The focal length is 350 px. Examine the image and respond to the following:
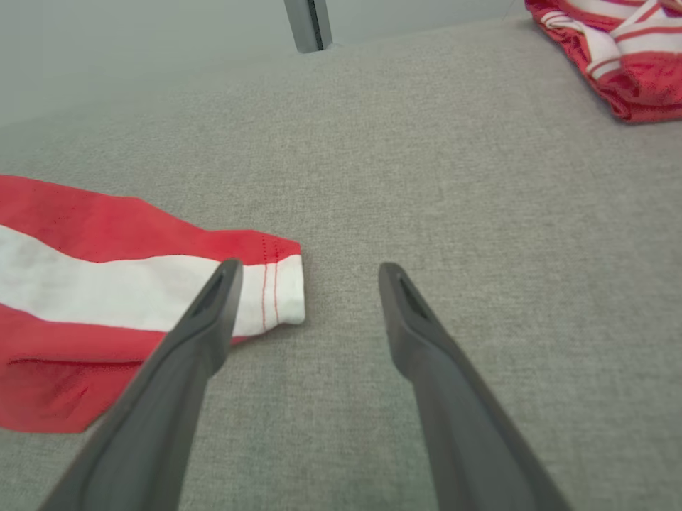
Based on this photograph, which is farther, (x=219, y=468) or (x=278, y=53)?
(x=278, y=53)

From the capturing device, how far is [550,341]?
13.8 centimetres

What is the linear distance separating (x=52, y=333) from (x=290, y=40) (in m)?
0.597

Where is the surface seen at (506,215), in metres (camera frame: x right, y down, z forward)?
(0.078, -0.019, 0.171)

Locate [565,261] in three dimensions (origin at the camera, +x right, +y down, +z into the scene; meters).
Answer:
(0.095, 0.002, 0.155)

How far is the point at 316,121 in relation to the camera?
24.1cm

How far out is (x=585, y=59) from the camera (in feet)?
0.744

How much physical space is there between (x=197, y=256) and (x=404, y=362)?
0.116 metres

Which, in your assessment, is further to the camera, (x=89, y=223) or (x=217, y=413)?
(x=89, y=223)

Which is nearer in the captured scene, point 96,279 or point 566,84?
point 96,279

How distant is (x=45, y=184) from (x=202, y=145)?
4.04 inches

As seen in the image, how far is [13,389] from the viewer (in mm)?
138

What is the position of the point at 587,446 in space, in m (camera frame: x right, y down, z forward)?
(0.081, 0.063, 0.119)

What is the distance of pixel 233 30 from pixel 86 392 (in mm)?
615

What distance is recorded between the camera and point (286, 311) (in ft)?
0.466

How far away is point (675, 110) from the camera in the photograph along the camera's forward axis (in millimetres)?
186

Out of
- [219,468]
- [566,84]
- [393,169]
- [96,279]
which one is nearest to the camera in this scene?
[219,468]

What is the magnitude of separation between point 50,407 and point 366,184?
0.189 meters

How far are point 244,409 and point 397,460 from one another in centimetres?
6.2

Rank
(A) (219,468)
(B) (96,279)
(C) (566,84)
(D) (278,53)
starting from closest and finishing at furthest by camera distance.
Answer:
(A) (219,468) → (B) (96,279) → (C) (566,84) → (D) (278,53)

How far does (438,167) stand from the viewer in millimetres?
195

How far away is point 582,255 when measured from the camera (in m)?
0.155

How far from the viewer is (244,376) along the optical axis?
0.147m
